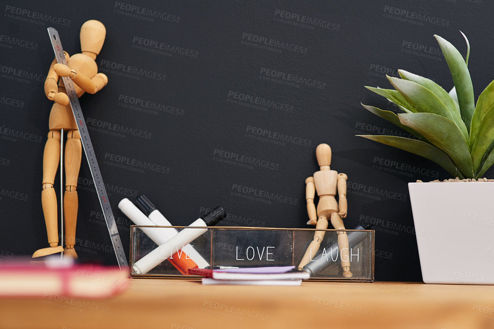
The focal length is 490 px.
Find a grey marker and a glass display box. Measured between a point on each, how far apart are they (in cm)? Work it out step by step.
Grey marker: at (334, 252), depth ≈ 55.0 cm
Glass display box: at (248, 251), depth ≈ 54.3 cm
Offset in the image plane ≈ 9.7 cm
Depth offset = 55.0 - 54.3 = 0.7 cm
Distance = √(offset in the image plane² + depth offset²) = √(9.7² + 0.7²) = 9.7 cm
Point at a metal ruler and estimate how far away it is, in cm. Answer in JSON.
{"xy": [89, 152], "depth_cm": 64.4}
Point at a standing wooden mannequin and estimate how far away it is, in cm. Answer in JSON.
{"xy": [66, 120], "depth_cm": 64.7}
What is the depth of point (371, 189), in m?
0.682
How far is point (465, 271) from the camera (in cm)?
55.4
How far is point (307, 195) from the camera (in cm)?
65.3
